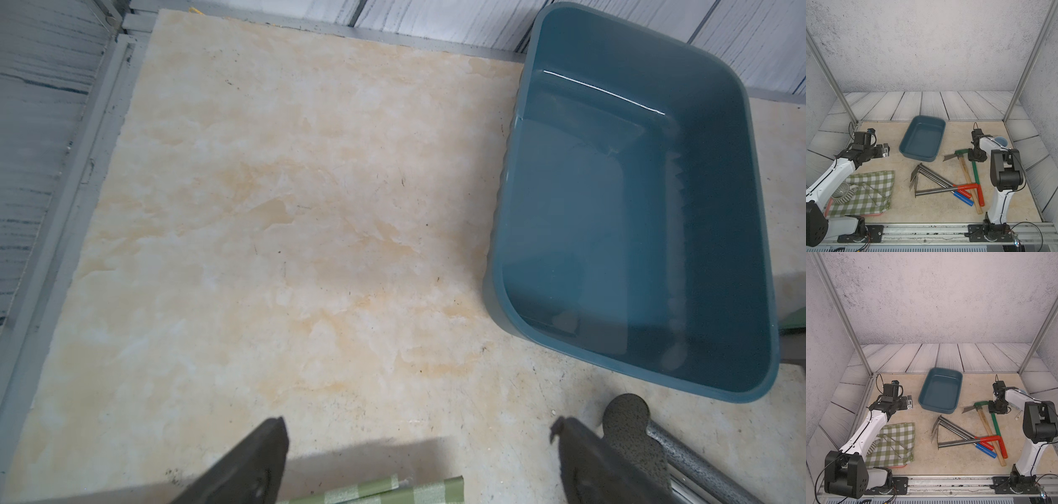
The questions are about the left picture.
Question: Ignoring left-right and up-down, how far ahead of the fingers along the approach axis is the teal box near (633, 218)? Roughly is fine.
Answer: 25 centimetres

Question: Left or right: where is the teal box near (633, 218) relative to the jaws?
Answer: right

